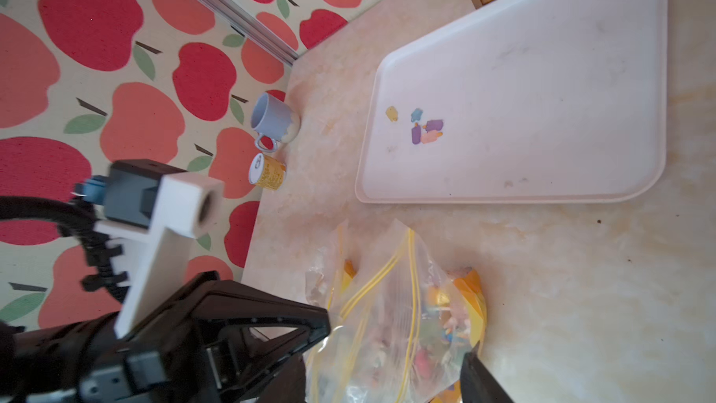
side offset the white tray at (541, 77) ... Right: 19 cm.
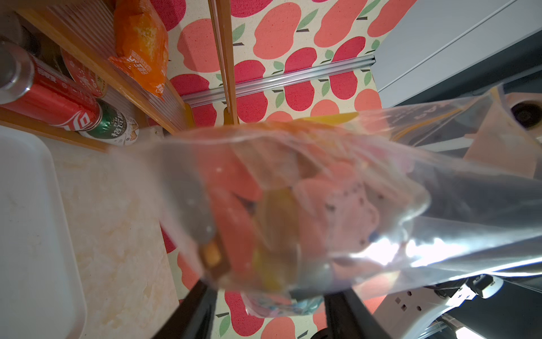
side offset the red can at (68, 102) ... Left: 26 cm.
